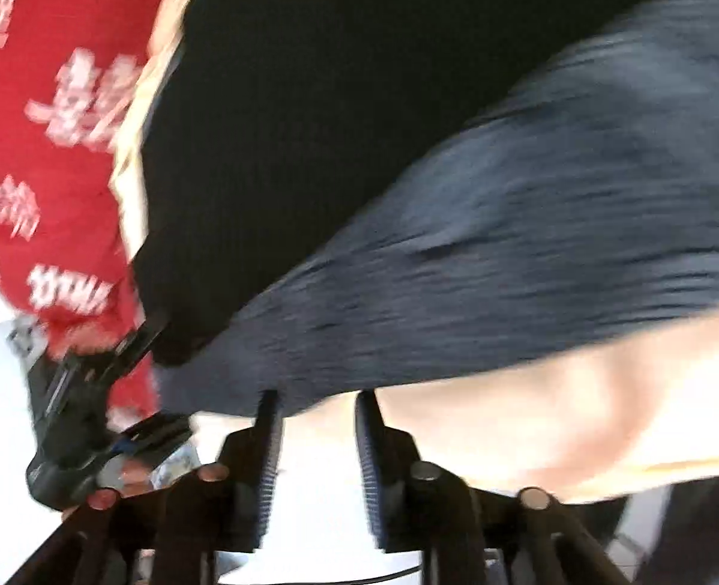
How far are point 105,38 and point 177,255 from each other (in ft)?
1.102

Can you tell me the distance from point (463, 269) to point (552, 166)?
1.27 inches

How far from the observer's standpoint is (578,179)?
0.185 feet

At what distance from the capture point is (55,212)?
0.585 m

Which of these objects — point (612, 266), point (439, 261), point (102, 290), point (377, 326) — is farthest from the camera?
point (102, 290)

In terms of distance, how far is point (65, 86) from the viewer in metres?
0.321

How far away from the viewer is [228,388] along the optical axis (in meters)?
0.204

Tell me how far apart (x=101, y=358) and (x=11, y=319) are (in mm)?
2294

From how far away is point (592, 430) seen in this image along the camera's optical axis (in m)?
0.084

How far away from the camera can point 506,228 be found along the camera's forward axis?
71mm

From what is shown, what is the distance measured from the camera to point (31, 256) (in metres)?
0.716

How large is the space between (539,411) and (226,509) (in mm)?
89

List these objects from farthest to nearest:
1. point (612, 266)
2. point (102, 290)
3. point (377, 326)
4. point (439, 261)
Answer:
1. point (102, 290)
2. point (377, 326)
3. point (439, 261)
4. point (612, 266)

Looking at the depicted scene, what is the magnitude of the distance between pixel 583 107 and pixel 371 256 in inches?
2.67

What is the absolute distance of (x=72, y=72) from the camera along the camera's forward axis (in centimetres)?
30.6

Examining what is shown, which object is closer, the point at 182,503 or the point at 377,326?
the point at 182,503

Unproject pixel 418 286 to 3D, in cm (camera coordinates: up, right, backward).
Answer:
(0.2, 1.5, -9.4)

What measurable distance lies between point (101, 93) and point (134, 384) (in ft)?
3.361

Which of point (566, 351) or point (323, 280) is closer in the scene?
point (566, 351)

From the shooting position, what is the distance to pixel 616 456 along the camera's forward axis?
81mm

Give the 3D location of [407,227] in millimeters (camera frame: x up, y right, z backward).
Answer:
(16, 12, -90)

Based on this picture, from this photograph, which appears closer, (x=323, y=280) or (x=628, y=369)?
(x=628, y=369)

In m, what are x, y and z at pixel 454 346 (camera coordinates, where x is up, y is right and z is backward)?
(-0.014, 0.025, -0.094)
